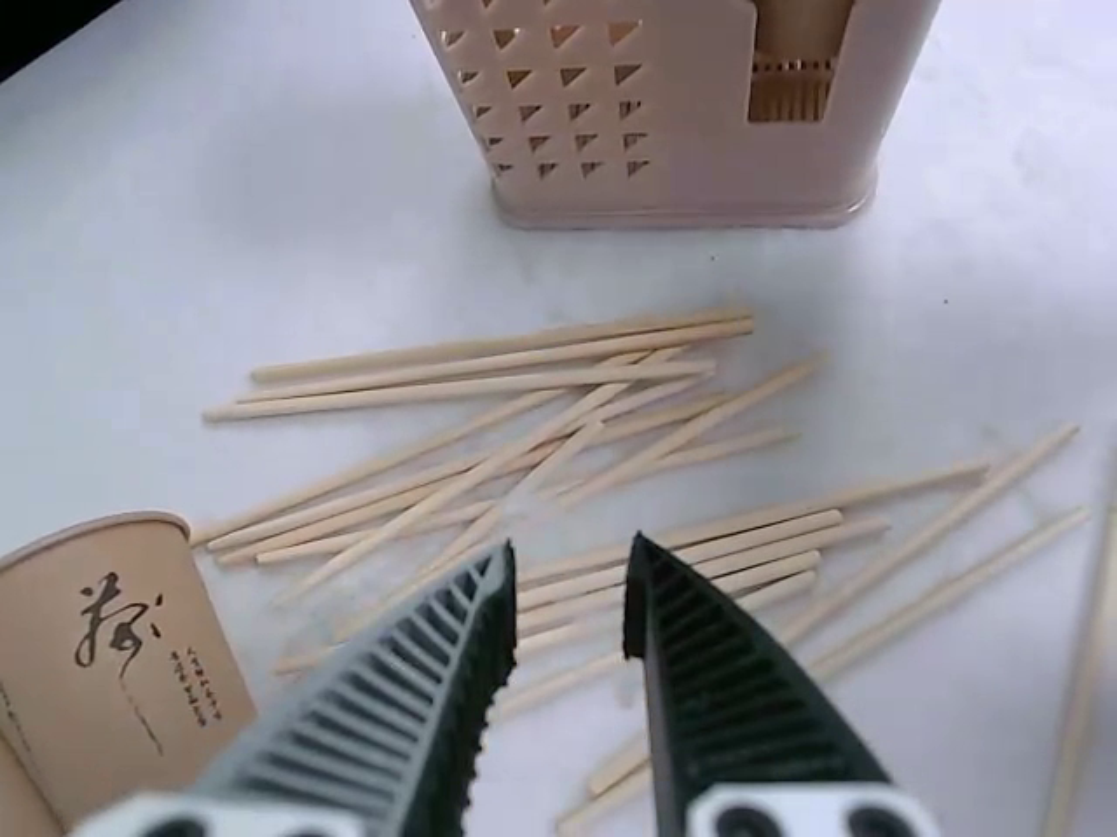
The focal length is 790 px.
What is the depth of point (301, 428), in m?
0.305
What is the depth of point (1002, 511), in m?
0.255
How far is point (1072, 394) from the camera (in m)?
0.262
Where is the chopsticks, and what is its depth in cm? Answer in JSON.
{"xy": [526, 438], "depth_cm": 28.6}
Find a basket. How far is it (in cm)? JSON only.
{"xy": [664, 105], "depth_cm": 24.2}
